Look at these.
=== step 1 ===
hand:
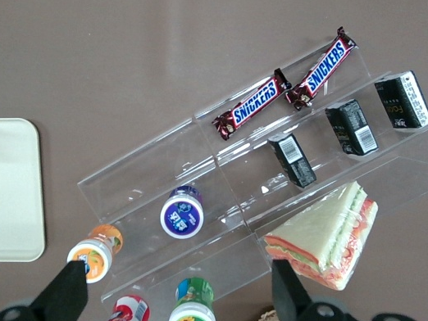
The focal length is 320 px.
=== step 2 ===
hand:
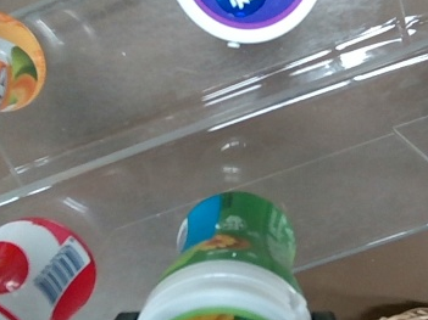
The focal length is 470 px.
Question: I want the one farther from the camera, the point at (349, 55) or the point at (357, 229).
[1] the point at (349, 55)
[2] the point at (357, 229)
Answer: [1]

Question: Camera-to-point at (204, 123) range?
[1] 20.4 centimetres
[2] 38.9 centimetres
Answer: [1]

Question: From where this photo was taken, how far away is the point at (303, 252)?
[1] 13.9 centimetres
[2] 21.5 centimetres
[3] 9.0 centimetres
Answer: [2]

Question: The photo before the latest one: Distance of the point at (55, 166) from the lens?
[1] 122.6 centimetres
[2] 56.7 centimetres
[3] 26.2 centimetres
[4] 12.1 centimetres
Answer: [2]

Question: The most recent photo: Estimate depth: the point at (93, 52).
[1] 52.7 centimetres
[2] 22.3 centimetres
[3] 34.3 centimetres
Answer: [3]

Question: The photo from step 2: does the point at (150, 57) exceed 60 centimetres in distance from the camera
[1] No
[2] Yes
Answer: [1]

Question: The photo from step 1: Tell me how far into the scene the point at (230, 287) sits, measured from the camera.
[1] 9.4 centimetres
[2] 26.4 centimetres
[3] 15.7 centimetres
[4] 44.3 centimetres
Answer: [4]

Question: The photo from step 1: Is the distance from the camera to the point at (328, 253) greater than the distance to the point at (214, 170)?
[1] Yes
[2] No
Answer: [2]

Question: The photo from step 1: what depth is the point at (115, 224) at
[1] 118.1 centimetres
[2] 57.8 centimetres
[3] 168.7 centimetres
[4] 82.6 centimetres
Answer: [2]

